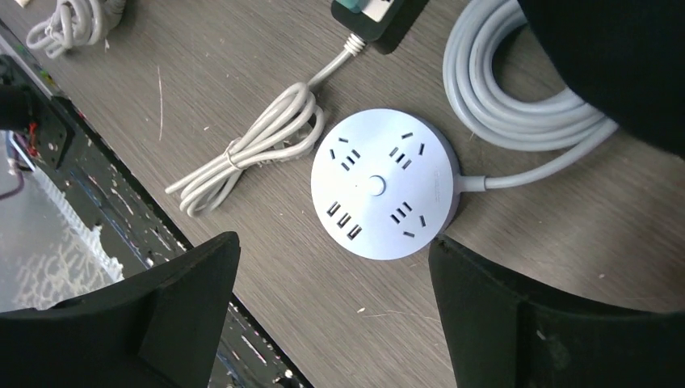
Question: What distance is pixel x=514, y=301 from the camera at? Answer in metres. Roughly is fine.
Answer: 0.08 m.

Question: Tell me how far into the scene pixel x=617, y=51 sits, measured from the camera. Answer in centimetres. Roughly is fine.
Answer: 17 cm.

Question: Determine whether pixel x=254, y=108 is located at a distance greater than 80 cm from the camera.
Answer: No

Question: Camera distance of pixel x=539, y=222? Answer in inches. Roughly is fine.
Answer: I'd estimate 9 in.

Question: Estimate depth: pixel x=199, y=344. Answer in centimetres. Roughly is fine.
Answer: I'd say 11 cm.

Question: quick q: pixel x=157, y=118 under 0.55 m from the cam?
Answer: Yes

